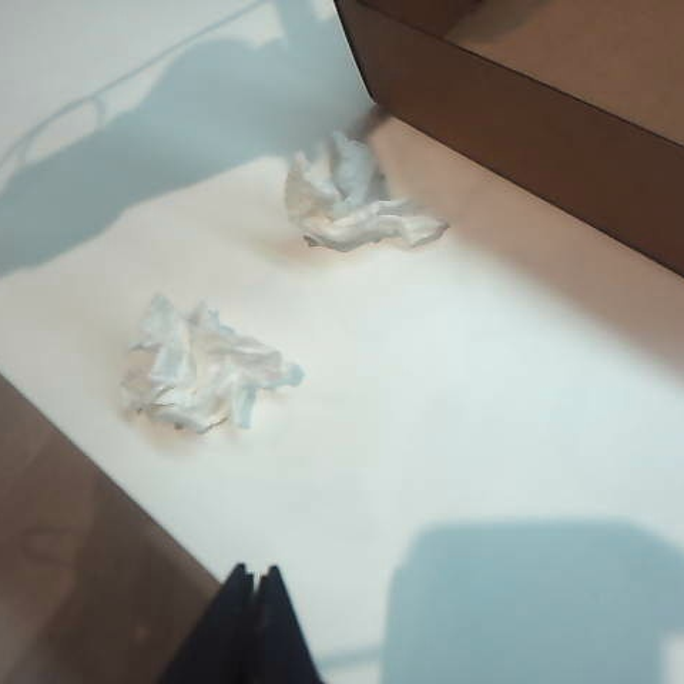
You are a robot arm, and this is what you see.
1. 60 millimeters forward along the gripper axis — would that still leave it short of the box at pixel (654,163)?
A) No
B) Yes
B
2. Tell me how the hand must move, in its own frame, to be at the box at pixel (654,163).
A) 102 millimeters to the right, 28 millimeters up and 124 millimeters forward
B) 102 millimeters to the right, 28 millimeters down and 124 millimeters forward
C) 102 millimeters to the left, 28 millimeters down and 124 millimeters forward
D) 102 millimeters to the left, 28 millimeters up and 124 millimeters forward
A
